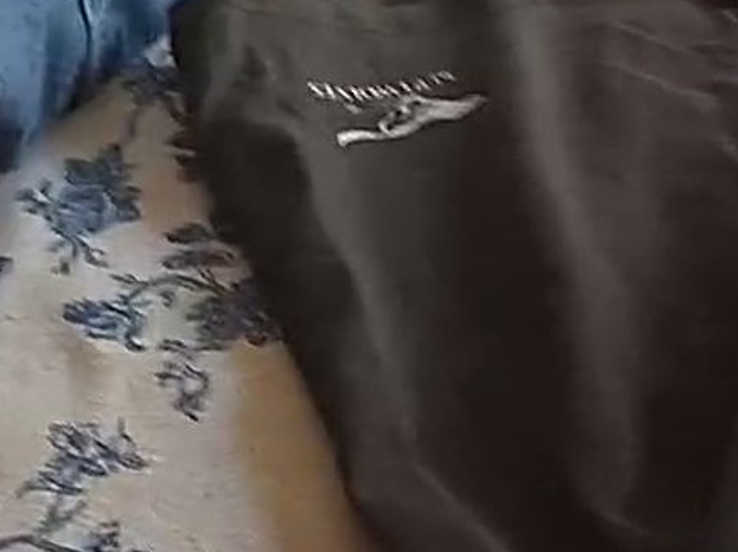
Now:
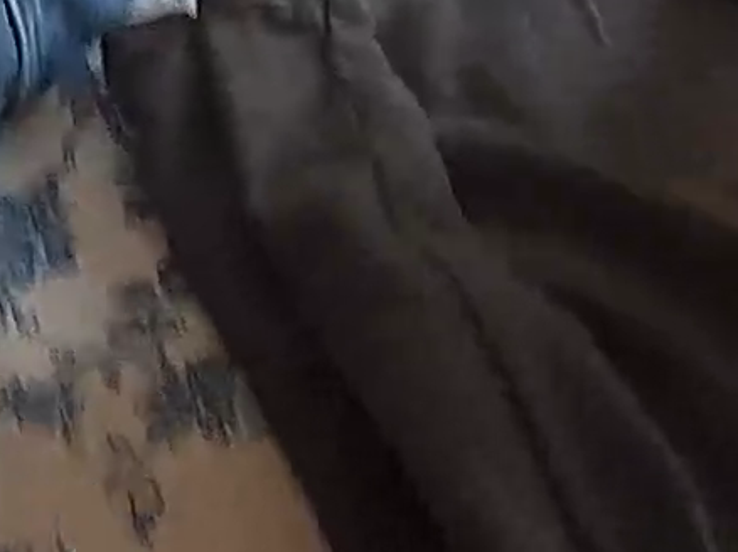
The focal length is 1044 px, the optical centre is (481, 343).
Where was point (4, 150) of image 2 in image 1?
[74, 124]
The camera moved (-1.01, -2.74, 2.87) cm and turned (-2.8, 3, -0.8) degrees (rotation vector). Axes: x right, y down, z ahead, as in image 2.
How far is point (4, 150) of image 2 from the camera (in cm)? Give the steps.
Same point in image 1: (74, 124)
Lens distortion: too large to triangulate
Depth by eye: about 22.2 cm
